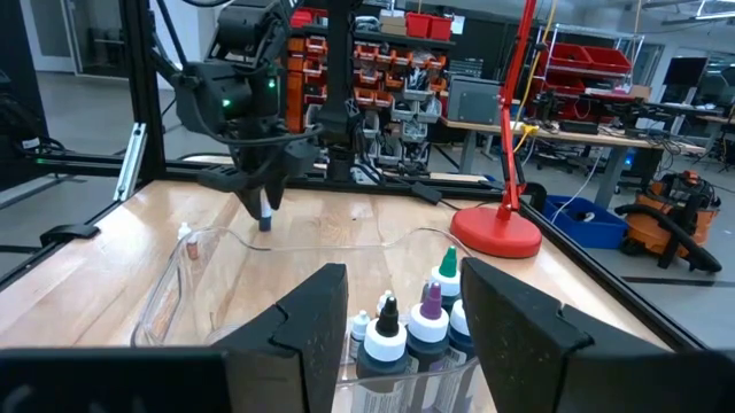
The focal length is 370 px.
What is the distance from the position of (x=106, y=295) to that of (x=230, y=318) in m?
0.14

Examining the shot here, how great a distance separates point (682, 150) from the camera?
2572 mm

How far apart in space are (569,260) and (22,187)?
3.33m

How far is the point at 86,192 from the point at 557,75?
4.02 meters

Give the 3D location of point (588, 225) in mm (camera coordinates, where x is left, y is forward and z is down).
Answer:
(-1484, 2506, 118)

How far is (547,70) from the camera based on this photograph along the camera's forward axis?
343.8 cm

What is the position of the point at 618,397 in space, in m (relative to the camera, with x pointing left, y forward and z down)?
(-0.032, 0.048, 0.025)

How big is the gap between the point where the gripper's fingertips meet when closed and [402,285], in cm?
37.2

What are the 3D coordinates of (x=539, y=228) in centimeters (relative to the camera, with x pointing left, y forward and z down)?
(-30.8, 67.3, 3.8)

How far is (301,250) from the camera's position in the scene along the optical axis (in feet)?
1.71

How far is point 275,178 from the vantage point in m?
0.53

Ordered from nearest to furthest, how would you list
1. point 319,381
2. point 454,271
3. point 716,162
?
point 319,381 < point 454,271 < point 716,162

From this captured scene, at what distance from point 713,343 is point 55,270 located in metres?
2.46

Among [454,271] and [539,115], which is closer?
[454,271]

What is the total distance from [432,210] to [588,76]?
141.48 inches

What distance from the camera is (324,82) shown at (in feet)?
7.65

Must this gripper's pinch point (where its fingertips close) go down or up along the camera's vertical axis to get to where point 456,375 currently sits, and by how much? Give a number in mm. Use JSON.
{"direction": "down", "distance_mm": 91}

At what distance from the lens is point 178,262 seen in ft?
1.50

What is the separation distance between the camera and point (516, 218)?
25.71 inches

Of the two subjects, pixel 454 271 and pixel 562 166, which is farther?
pixel 562 166

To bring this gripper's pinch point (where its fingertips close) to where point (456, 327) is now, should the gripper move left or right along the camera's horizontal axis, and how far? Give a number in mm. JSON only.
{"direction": "right", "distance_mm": 53}

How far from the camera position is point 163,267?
17.64 inches

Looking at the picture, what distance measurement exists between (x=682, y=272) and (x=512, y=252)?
2613mm

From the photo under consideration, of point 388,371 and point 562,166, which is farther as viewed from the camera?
point 562,166

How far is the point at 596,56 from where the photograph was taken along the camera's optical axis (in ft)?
11.46

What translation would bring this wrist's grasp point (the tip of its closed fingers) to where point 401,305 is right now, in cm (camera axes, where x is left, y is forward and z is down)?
(-2.6, 32.3, 9.5)

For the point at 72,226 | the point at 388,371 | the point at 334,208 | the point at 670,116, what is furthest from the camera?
the point at 670,116
